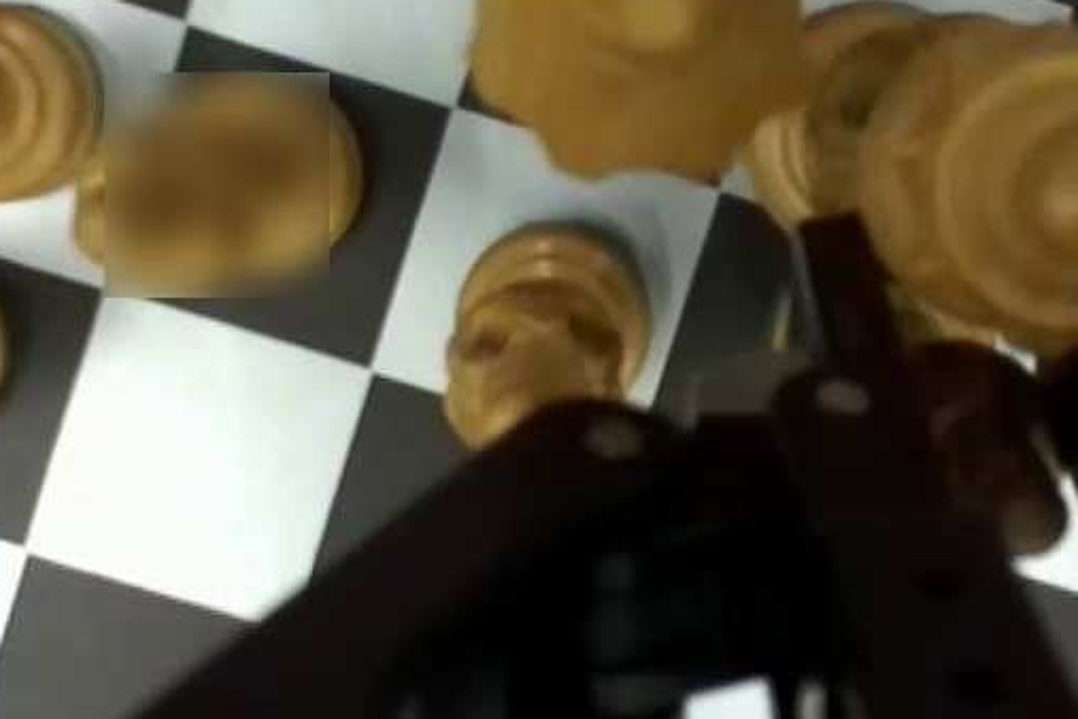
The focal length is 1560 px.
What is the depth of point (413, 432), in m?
0.224
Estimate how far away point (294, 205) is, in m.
0.205
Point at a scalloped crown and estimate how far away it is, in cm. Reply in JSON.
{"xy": [645, 3], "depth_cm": 9.6}
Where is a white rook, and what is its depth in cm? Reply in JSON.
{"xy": [1042, 186], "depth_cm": 12.6}
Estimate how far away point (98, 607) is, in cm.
22.5
